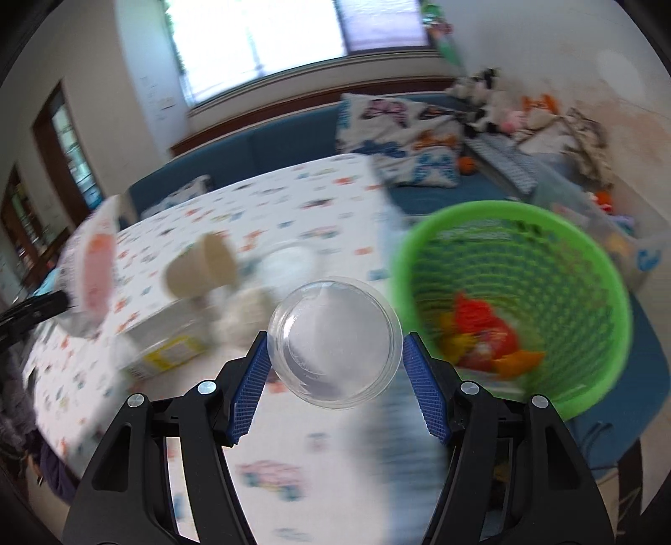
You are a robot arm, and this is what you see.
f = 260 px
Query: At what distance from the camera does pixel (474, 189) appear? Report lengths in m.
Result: 0.91 meters
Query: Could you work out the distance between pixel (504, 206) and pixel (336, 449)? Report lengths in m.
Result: 0.32 meters
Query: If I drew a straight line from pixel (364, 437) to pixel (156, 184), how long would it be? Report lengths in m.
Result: 1.81 meters
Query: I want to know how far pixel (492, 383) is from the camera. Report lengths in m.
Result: 0.26 meters
